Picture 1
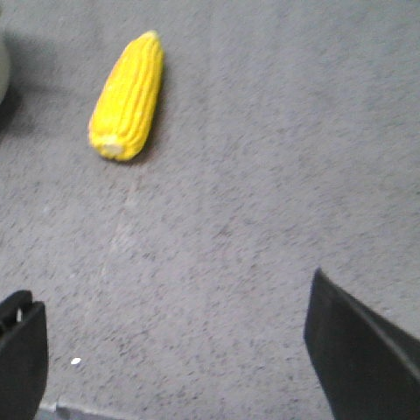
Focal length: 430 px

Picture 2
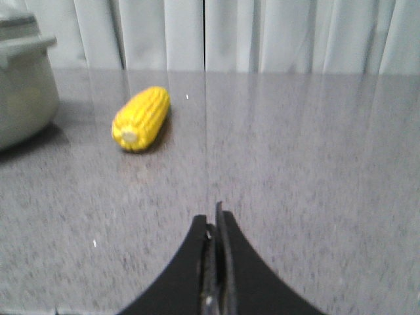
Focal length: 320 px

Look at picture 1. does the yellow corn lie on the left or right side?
left

